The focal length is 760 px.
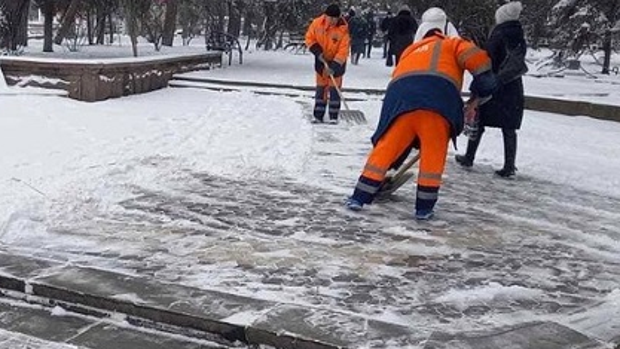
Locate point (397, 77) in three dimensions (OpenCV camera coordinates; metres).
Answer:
(0.68, -0.76, 5.95)

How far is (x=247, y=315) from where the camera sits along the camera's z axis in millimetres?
3684

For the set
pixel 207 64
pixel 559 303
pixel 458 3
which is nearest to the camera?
pixel 559 303

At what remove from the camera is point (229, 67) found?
2102 centimetres

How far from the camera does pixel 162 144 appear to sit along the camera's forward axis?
873cm

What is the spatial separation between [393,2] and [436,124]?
31414mm

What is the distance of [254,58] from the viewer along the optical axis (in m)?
25.5

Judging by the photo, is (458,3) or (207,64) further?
(458,3)

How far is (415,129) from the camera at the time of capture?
19.2 ft

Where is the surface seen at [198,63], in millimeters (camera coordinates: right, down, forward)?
(-2850, -2845, 19114)

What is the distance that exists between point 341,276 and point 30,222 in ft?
7.49

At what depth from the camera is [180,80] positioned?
16504 mm

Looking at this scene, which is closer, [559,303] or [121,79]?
[559,303]

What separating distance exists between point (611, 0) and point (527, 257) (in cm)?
2586

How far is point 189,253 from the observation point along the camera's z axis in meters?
4.75

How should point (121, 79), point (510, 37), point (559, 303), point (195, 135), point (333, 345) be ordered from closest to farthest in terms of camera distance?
point (333, 345), point (559, 303), point (510, 37), point (195, 135), point (121, 79)

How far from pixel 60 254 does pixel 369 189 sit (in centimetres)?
251

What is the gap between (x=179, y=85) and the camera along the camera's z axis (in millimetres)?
16124

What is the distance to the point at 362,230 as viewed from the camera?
555 centimetres

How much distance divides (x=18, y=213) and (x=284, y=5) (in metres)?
30.2

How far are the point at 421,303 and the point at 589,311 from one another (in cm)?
87

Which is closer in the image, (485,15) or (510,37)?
(510,37)

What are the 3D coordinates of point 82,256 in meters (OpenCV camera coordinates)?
(-1.37, 0.49, 4.56)
